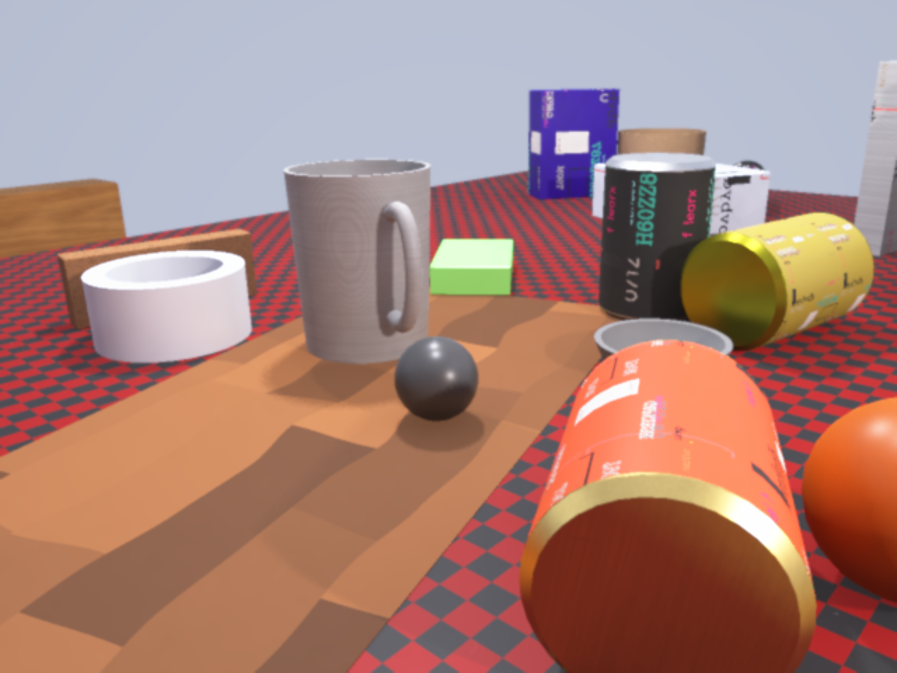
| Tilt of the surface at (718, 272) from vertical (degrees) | 0 |
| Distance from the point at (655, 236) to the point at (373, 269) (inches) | 7.6 |
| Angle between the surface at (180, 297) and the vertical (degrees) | 0 |
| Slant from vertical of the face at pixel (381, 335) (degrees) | 2 |
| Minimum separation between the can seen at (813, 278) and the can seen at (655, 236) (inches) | 0.4 |
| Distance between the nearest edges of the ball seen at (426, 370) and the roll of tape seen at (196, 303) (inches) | 6.2 |
